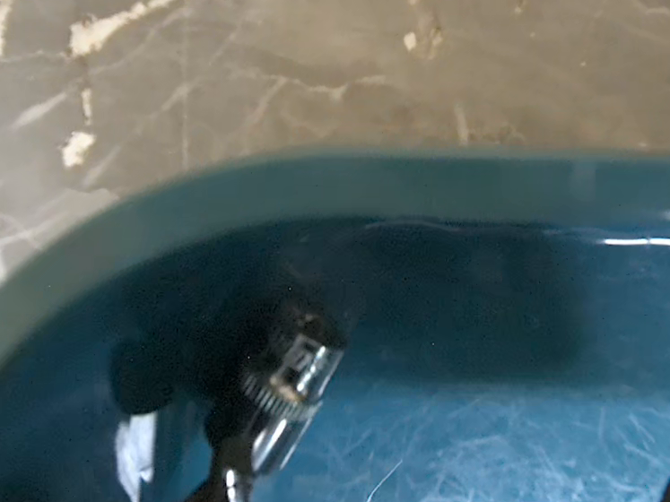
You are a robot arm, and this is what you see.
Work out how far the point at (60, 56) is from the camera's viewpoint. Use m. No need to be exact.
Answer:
approximately 0.12 m
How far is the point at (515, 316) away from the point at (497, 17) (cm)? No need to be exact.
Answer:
approximately 5 cm
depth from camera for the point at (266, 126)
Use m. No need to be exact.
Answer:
approximately 0.12 m
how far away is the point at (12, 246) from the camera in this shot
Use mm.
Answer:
approximately 132 mm
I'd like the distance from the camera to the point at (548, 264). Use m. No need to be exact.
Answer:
approximately 0.11 m
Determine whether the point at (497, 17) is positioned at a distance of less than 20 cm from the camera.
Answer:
yes
